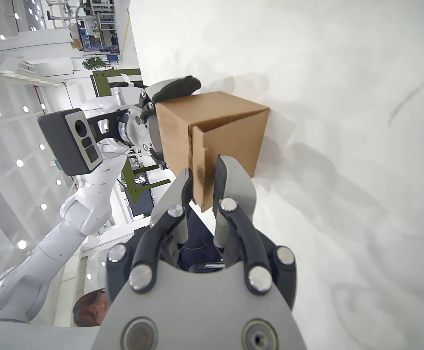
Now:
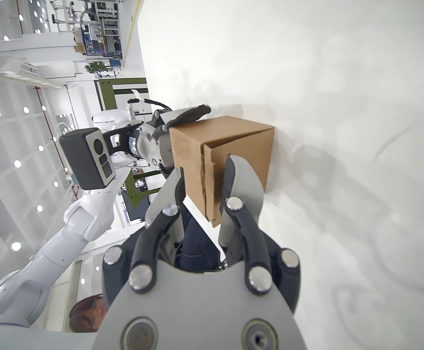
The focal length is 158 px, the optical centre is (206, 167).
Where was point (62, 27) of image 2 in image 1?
[57, 23]
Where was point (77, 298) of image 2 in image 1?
[83, 292]
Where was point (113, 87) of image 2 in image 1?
[108, 79]
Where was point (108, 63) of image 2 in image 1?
[105, 59]
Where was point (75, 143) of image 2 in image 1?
[55, 124]
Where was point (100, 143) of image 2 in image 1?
[83, 125]
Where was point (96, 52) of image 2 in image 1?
[93, 48]
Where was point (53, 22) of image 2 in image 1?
[49, 18]
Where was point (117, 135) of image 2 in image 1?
[105, 120]
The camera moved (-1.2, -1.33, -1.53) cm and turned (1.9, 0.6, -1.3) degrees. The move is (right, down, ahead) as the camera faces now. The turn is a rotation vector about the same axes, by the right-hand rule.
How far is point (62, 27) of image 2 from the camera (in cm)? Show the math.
Match in image 1: (57, 23)
Lens distortion: too large to triangulate
Depth ≈ 384.7 cm
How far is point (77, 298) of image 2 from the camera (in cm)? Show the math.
Match in image 1: (83, 292)
Lens distortion: too large to triangulate
Depth ≈ 387.7 cm
